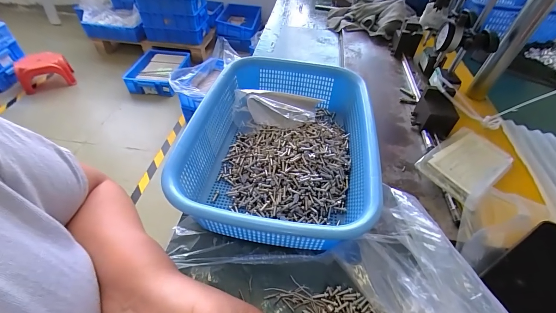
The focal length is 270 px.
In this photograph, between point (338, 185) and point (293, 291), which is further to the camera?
point (338, 185)

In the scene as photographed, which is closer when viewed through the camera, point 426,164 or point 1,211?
point 1,211

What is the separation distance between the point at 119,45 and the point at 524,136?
2.514 metres

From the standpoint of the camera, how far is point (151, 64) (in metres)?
1.886

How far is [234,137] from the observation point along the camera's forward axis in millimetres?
393

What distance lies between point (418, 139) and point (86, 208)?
42.4 cm

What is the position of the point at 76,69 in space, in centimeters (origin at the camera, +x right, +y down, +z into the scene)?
(-163.5, -70.3, 221.4)

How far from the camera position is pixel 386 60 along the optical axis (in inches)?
21.70

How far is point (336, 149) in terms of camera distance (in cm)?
35.1

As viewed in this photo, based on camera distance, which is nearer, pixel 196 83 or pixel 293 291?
pixel 293 291

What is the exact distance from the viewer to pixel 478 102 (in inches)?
18.35

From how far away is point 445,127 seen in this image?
0.382 m

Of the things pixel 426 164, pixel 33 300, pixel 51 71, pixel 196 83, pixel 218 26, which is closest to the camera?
pixel 33 300

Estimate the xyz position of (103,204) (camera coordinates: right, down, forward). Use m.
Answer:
(-0.191, 0.052, 0.300)

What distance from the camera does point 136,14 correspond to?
81.48 inches

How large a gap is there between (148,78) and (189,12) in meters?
0.658

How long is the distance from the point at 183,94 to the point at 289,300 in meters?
1.359

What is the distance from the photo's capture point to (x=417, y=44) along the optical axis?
0.543m

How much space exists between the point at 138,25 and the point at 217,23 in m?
0.603

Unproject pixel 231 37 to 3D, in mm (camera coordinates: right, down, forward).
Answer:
(-375, -958, 2198)

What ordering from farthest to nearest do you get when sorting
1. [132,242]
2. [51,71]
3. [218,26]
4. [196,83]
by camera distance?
[218,26]
[51,71]
[196,83]
[132,242]

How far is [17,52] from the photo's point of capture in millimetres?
1814

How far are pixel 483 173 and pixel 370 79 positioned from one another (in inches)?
10.13
